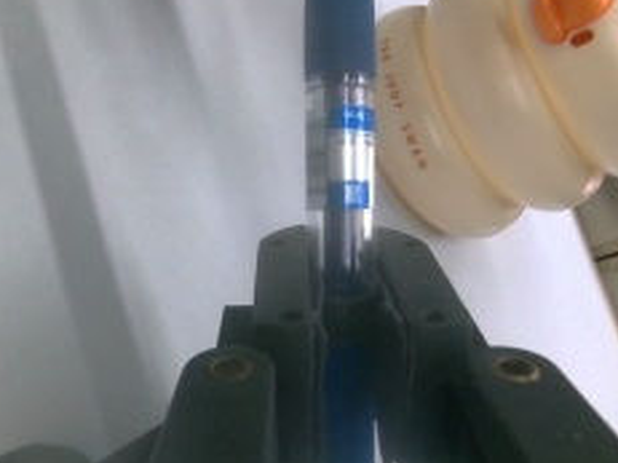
Compare the cream pot located at <525, 95> with the spot at <509, 210>: which one is closer to the camera? The cream pot located at <525, 95>.
Q: distance between the cream pot located at <525, 95> and the spot at <159, 167>? Around 120 millimetres.
Say how much deeper the spot at <496, 199> sits than the spot at <153, 6>. Around 60 millimetres.
how far away is the spot at <440, 303> from the camera in this shot Around 78 millimetres.
How far does the spot at <533, 84> lie from the point of view of this shot? Around 189 millimetres.
From the camera, how far is the spot at <183, 287>? Around 137 millimetres.
The spot at <159, 167> is how far from the camera? Around 144 millimetres.
